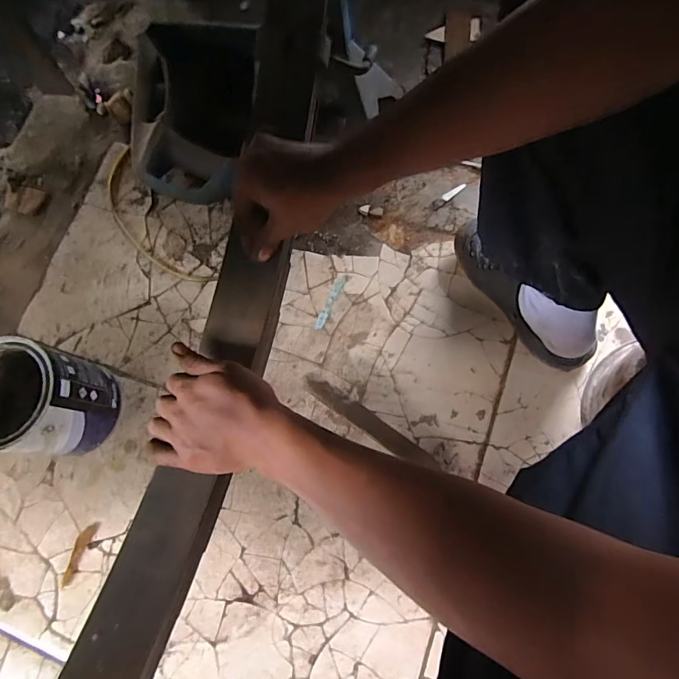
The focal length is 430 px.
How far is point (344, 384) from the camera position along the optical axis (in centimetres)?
66.8

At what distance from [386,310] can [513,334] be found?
19.7 centimetres

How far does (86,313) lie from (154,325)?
121 mm

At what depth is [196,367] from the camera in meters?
0.406

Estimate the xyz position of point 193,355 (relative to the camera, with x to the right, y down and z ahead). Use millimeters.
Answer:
(-139, 16, 413)

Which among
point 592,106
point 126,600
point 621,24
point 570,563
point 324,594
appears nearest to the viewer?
point 570,563

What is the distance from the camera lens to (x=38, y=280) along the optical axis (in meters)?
0.749

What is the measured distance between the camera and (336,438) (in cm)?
33.9

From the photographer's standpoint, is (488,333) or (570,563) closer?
(570,563)

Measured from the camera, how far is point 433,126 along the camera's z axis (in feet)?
1.074

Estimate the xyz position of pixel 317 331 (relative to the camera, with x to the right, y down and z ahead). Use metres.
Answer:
(-0.035, -0.012, 0.695)

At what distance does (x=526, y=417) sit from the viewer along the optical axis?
613mm

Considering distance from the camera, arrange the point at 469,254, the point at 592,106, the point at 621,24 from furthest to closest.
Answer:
the point at 469,254
the point at 592,106
the point at 621,24

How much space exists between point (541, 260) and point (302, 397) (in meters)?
0.383

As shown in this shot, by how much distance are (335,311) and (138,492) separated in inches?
16.00

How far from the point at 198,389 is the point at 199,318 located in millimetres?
357

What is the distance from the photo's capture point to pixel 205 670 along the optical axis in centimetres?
56.3

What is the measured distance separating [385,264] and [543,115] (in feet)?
1.388

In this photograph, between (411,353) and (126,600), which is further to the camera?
(411,353)

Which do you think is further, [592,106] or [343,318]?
[343,318]

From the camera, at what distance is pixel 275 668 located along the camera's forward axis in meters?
0.563

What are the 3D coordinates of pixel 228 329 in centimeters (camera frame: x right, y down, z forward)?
(-11.4, -1.0, 44.5)

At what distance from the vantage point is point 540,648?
0.617ft
